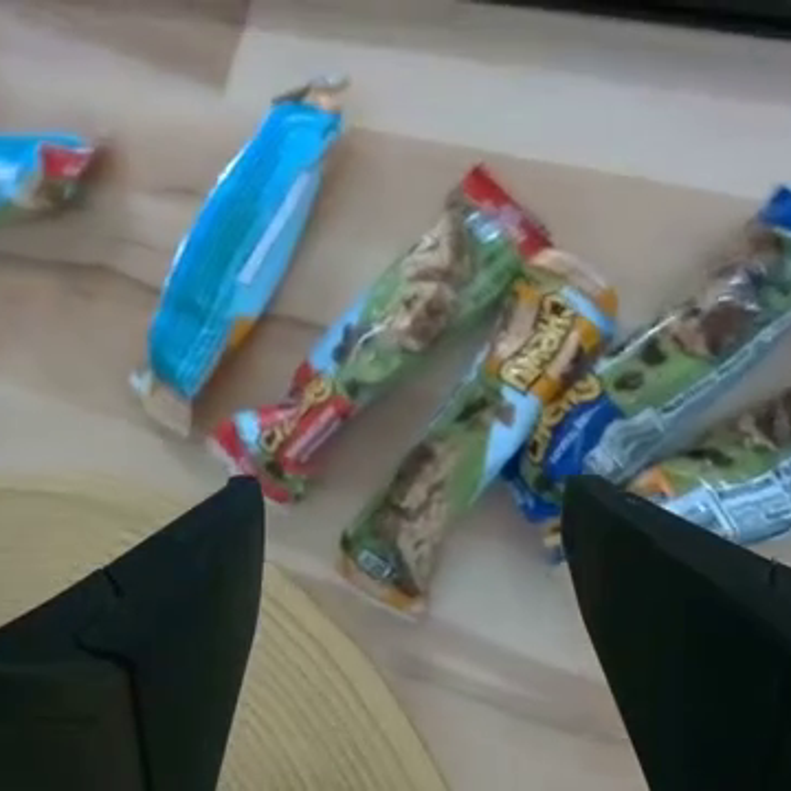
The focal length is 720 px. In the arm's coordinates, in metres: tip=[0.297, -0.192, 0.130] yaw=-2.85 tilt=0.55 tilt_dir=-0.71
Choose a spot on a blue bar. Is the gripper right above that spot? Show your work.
Blue bar: pixel (234, 231)
Where the gripper would land: (519, 486)
Gap right in the picture ≈ -0.093 m
Gap up in the picture ≈ 0.086 m
Picture right, in the arm's axes = (cos(yaw), sin(yaw)) = (cos(-2.85), sin(-2.85)) = (-0.958, -0.287)
Picture up, in the arm's axes = (-sin(yaw), cos(yaw)) = (0.287, -0.958)
Move = gap right * picture right + gap up * picture up = -0.093 * (-0.958, -0.287) + 0.086 * (0.287, -0.958) = (0.114, -0.056) m
Target = tip + move = (0.297, -0.192) + (0.114, -0.056) = (0.411, -0.248) m
Length of the move = sqrt(0.114^2 + (-0.056)^2) = 0.127 m
Lined up (within 0.02 m)? 0.127 >= 0.02, so no
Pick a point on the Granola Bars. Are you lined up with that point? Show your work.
Granola Bars: pixel (488, 407)
Where the gripper would land: (519, 486)
Gap right in the picture ≈ -0.008 m
Gap up in the picture ≈ 0.024 m
Picture right, in the arm's axes = (cos(yaw), sin(yaw)) = (cos(-2.85), sin(-2.85)) = (-0.958, -0.287)
Picture up, in the arm's axes = (-sin(yaw), cos(yaw)) = (0.287, -0.958)
Move = gap right * picture right + gap up * picture up = -0.008 * (-0.958, -0.287) + 0.024 * (0.287, -0.958) = (0.015, -0.021) m
Target = tip + move = (0.297, -0.192) + (0.015, -0.021) = (0.312, -0.213) m
Length of the move = sqrt(0.015^2 + (-0.021)^2) = 0.026 m
Lined up (within 0.02 m)? 0.026 >= 0.02, so no
